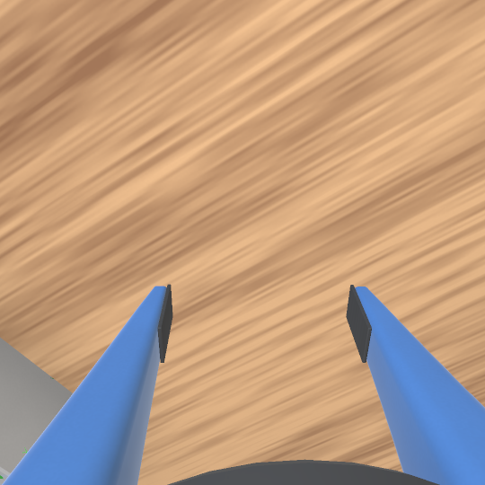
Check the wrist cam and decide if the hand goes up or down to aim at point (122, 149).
Up
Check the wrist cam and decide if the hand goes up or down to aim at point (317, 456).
Down
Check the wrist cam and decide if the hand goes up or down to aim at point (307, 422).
Down
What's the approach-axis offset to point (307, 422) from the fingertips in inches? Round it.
About 1 inch
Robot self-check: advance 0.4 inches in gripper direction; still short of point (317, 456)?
Yes
